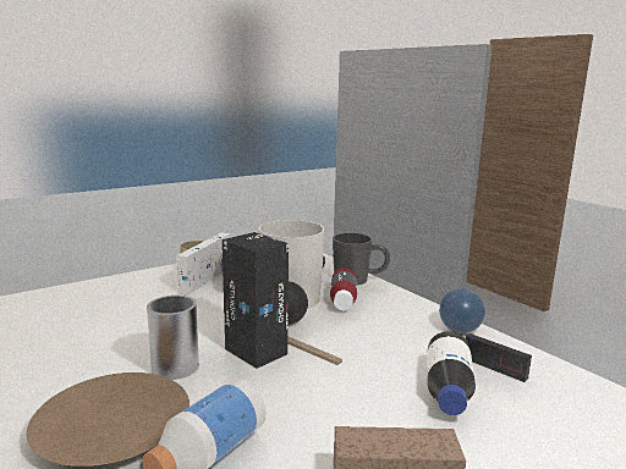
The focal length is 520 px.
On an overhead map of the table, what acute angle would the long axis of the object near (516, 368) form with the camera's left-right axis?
43°.
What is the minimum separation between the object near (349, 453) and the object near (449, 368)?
0.068 m.
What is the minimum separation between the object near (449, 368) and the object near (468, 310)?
0.085 m.
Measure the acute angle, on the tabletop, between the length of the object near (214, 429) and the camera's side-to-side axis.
56°.
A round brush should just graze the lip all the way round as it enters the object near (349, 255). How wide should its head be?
0.067 m.
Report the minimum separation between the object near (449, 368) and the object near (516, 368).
0.025 m.
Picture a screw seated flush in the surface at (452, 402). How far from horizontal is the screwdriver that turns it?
0°.
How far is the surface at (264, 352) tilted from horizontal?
90°.
